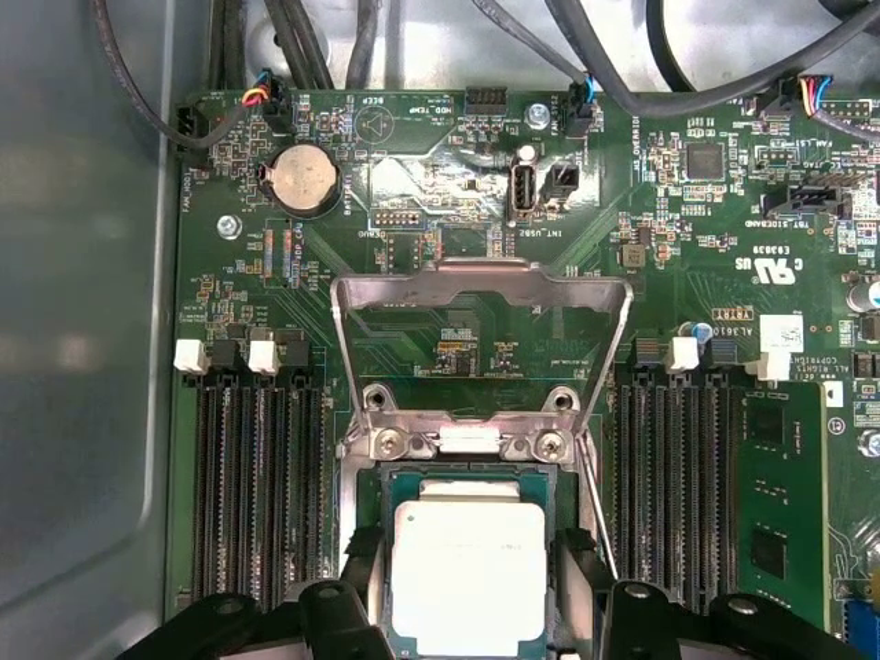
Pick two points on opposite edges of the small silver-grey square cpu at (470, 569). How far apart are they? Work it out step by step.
Actual size ≈ 4.2 cm
Edges: (392, 569), (545, 569)
Apparent size = 545 - 392 = 153 px
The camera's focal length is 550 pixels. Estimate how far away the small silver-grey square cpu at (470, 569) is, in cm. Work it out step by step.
Depth = focal length · actual size / apparent size = 550 · 4.2 / 153 = 15.1 cm
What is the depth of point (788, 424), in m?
0.138
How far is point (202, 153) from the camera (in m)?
0.165
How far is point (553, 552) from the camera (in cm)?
15.2
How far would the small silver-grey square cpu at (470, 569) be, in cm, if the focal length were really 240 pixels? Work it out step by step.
Depth = focal length · actual size / apparent size = 240 · 4.2 / 153 = 6.6 cm
